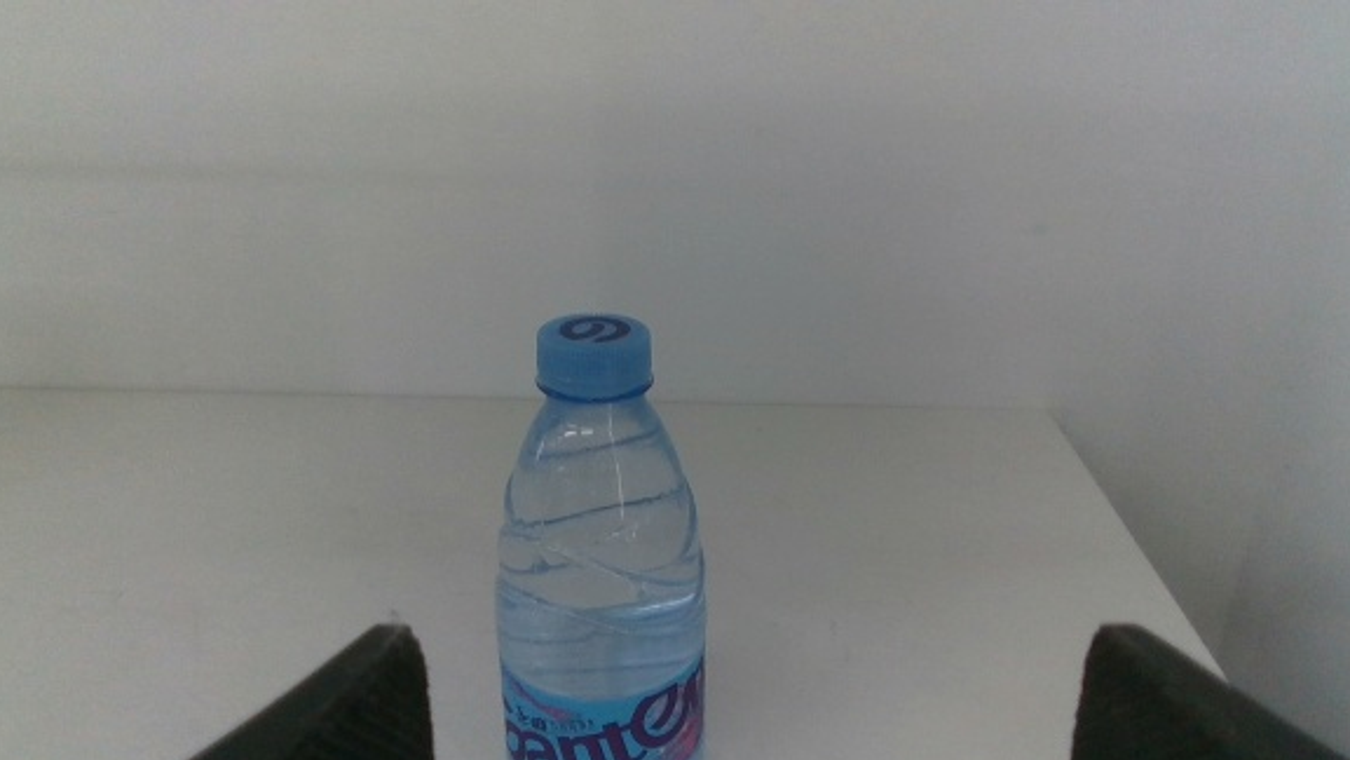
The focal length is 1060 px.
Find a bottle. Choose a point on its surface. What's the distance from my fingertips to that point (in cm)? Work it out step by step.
Where the fingertips would meet: at (757, 704), depth ≈ 11.9 cm
Bottle: at (601, 613), depth ≈ 31.5 cm
Forward = object depth - fingertip depth = 31.5 - 11.9 = 19.6 cm
Right of the fingertips ≈ -3.6 cm
Down from the fingertips ≈ 2.5 cm
Total distance = sqrt(forward^2 + right^2 + down^2) = sqrt(19.6^2 + (-3.6)^2 + 2.5^2) = 20.1 cm
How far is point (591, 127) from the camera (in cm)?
59.3
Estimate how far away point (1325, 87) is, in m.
0.578
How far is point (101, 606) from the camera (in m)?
0.448
